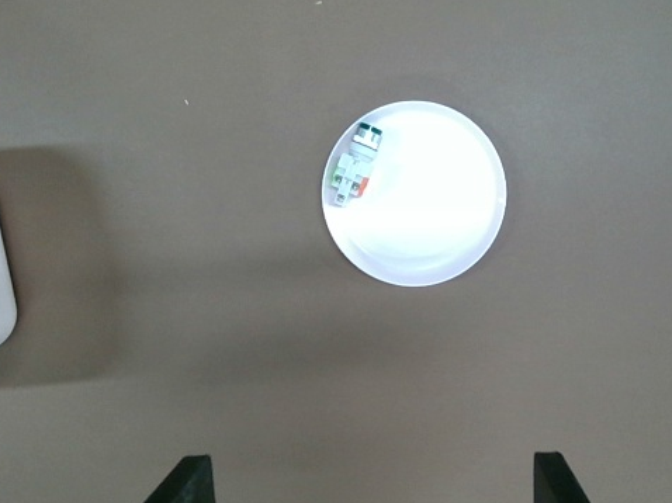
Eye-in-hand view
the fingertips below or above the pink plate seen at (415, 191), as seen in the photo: below
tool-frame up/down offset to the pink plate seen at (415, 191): up by 9 cm
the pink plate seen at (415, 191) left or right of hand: right
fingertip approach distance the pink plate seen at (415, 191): 41 cm
